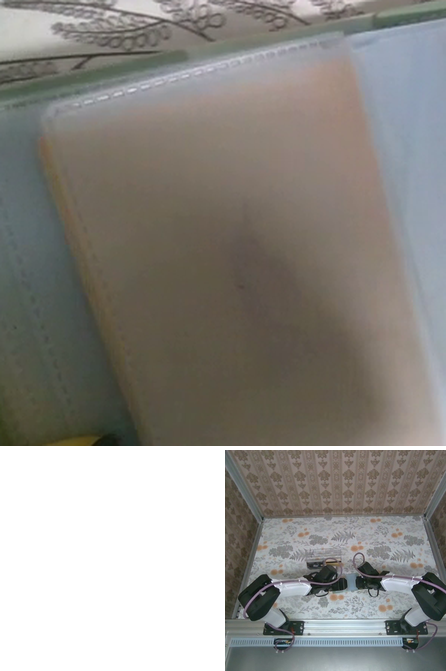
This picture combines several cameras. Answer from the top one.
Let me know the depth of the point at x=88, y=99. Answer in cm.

roughly 9.0 centimeters

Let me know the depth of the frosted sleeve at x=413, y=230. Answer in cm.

roughly 11.3 centimeters

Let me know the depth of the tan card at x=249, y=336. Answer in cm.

roughly 9.7 centimeters

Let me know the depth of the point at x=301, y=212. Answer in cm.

roughly 10.0 centimeters

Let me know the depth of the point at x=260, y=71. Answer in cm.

roughly 9.8 centimeters

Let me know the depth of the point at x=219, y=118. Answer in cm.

roughly 9.5 centimeters

